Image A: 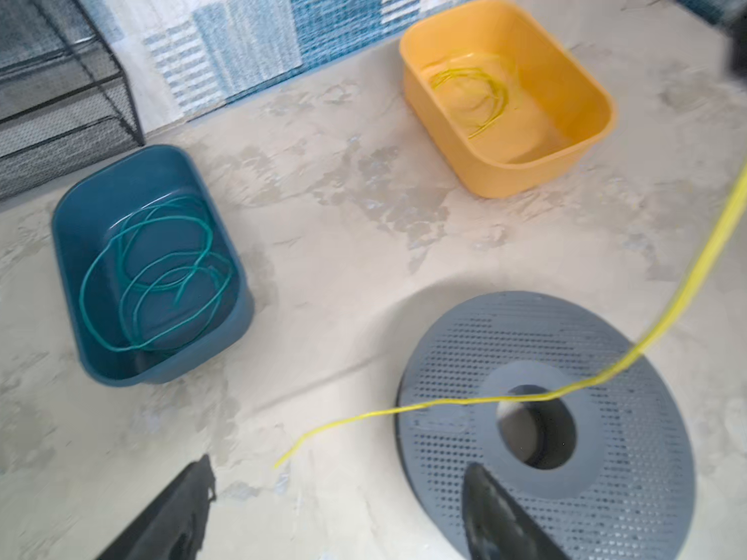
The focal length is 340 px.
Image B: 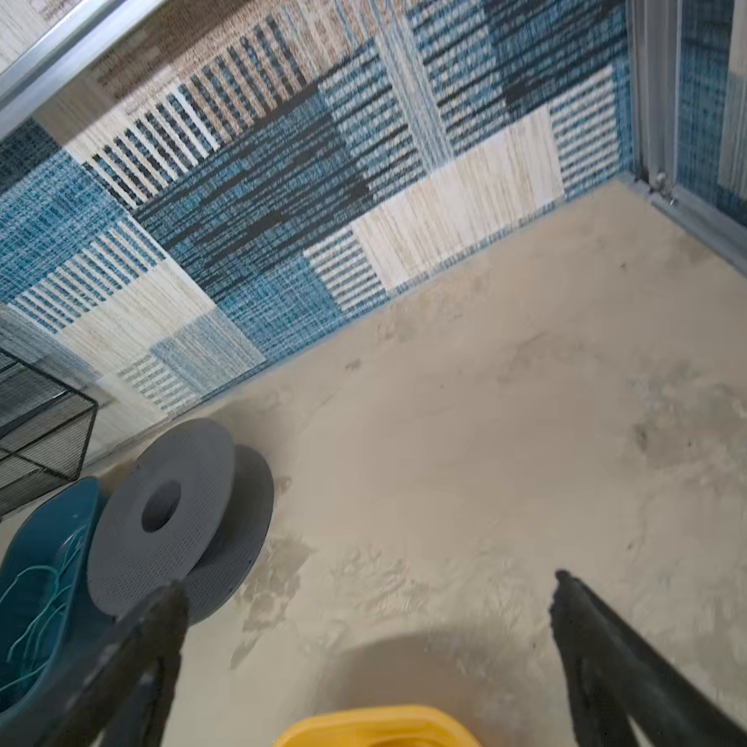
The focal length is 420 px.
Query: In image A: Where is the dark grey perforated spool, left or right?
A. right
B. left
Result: A. right
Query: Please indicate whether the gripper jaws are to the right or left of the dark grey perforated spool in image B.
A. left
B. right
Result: B. right
